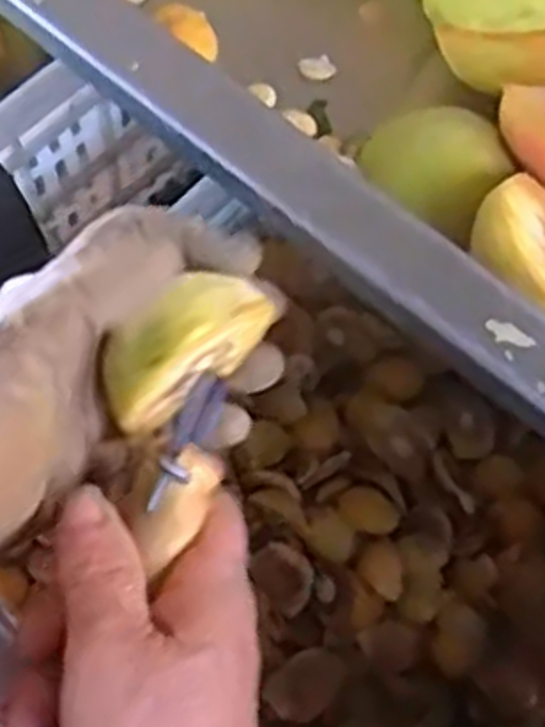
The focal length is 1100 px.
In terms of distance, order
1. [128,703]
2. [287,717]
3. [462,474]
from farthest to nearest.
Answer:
[462,474] > [287,717] > [128,703]

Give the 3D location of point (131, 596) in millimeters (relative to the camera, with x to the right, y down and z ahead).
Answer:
(-38, 64, 299)

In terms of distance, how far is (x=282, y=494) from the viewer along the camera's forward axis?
584 mm

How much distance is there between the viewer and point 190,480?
0.323 meters

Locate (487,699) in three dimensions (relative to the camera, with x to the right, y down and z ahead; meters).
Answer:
(0.110, 0.174, 0.582)

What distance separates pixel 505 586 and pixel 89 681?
34.9cm

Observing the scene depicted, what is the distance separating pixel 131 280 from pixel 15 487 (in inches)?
2.69

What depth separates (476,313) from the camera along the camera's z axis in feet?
1.122

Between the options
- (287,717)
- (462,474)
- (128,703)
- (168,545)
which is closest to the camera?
(128,703)

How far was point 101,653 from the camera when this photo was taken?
28.7 centimetres

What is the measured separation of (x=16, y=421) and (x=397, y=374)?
373mm

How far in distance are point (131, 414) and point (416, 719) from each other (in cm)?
32.0

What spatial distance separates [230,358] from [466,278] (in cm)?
7.6

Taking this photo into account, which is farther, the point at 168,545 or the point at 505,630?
the point at 505,630

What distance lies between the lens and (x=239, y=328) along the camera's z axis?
1.090 feet

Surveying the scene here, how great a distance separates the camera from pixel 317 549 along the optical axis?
584 mm

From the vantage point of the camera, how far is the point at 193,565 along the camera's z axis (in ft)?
1.027

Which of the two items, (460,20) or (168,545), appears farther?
(460,20)

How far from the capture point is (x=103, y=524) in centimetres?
31.3

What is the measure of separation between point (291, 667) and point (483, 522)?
12.9 cm

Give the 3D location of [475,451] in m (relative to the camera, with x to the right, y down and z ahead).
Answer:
(0.110, 0.049, 0.616)

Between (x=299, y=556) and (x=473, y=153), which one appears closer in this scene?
(x=473, y=153)

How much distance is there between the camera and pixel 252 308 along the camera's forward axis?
0.327 metres
